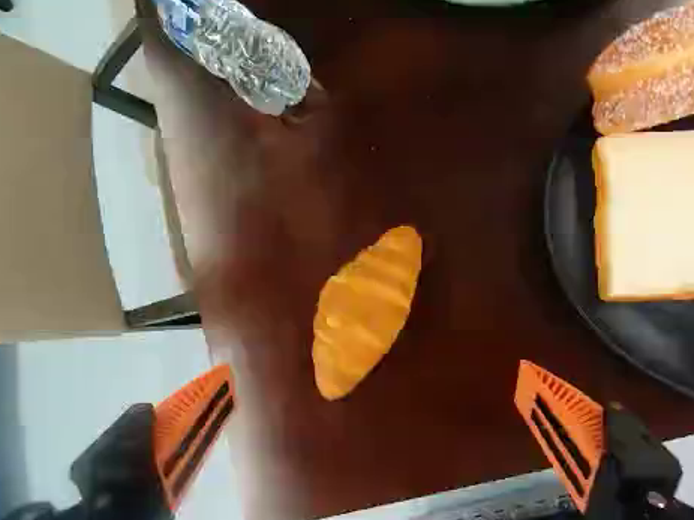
From where the camera stands, is the bottle at (243,44) or the croissant at (367,313) closer?
Answer: the croissant
Work out how far pixel (122,346) is from the camera's viewpoint. (in inches)
Answer: around 52.4 inches
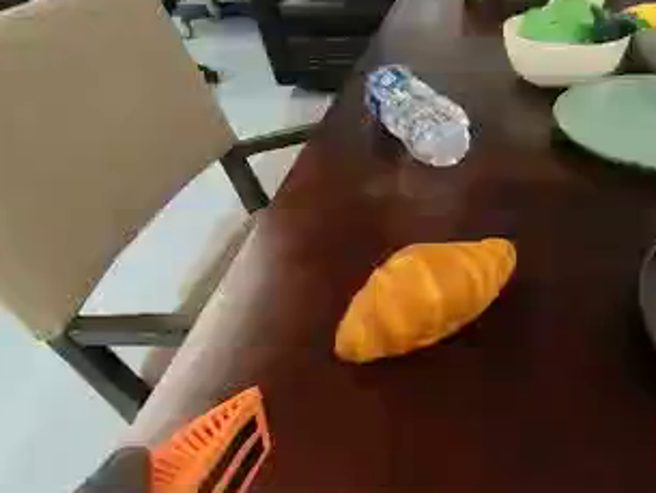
From where the camera stands, is the golden croissant at (429,300) or the white bowl at (551,59) closer?
Answer: the golden croissant
Work out how far pixel (95,125) is from the camera's viewpoint. (in inches)
Answer: around 27.4 inches
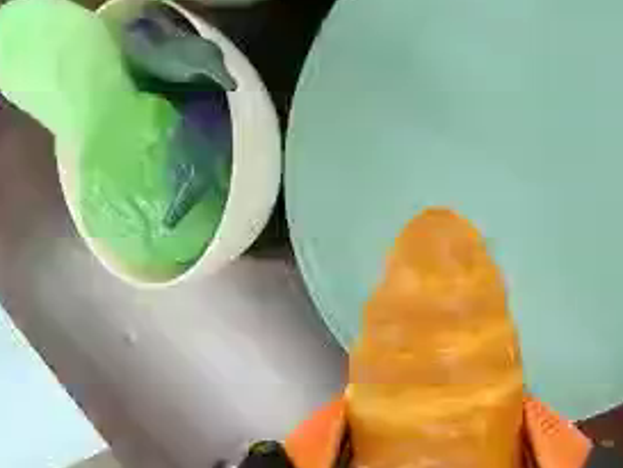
From where the camera stands, is the round green plate at (551,106) or the croissant at (437,300) closer?
Answer: the croissant
Work out how far pixel (265,37) is from the camera's viewpoint. (in inches)
Answer: around 15.1 inches
